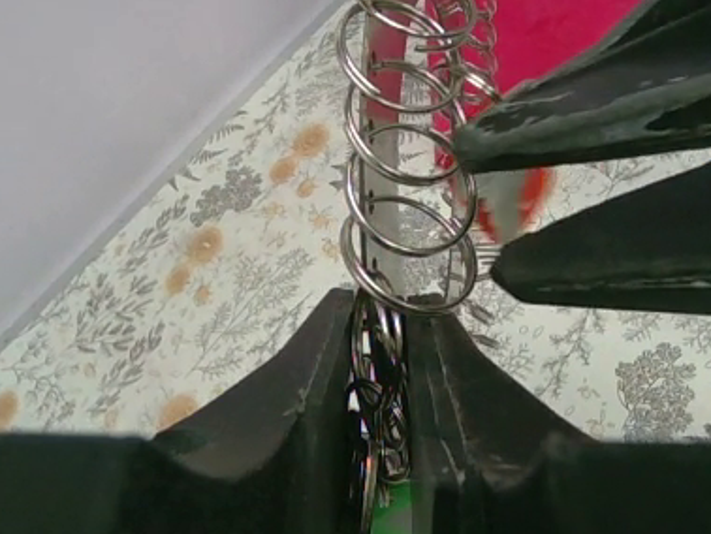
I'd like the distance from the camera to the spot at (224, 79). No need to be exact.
80cm
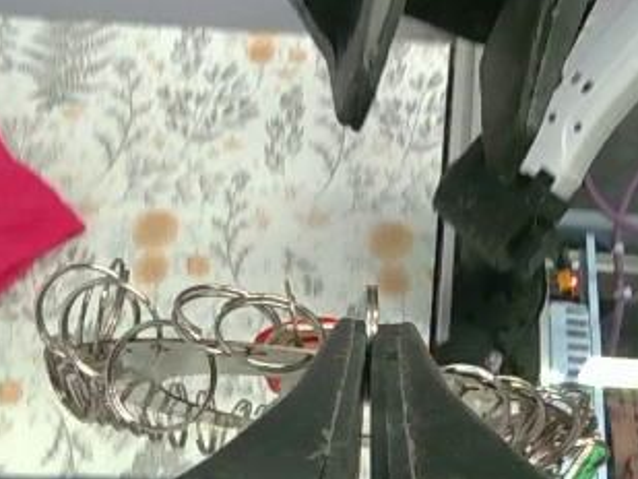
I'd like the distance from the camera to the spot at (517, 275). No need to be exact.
60cm
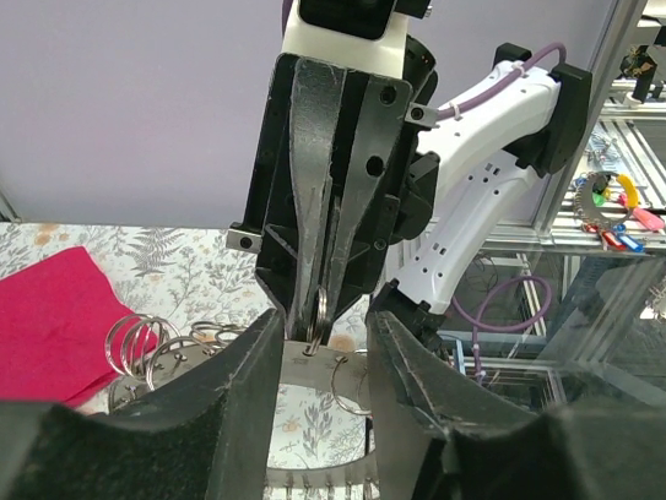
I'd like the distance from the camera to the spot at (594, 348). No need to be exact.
83cm
